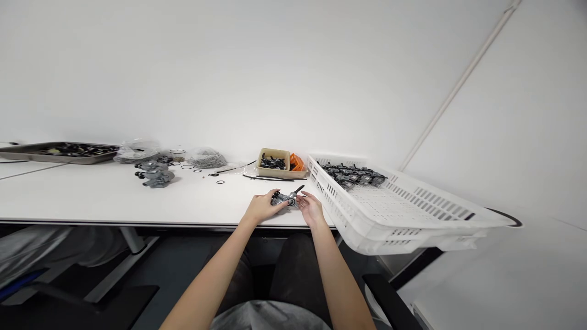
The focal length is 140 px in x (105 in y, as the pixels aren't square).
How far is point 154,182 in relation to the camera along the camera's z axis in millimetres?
485

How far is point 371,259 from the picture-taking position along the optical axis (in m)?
1.10

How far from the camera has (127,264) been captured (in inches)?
30.93

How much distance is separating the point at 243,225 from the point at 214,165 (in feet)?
1.55

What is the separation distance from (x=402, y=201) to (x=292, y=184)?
0.50 m

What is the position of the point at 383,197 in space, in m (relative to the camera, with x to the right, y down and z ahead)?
(0.416, 0.204, 0.653)

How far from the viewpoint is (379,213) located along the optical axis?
0.52 metres

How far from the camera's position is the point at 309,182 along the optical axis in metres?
0.71

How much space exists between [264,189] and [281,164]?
0.684 ft

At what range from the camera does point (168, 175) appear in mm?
504

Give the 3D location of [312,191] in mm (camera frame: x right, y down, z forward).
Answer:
(86, 157, 620)

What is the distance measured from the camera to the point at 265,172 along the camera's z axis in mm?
686

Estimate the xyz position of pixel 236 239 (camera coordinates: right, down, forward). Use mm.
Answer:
(-123, 219, 311)

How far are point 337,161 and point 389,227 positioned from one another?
62.3cm

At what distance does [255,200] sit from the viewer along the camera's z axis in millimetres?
427

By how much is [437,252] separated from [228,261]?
2.541 ft

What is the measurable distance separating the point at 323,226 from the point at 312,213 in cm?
4.8

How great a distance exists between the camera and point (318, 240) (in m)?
0.36
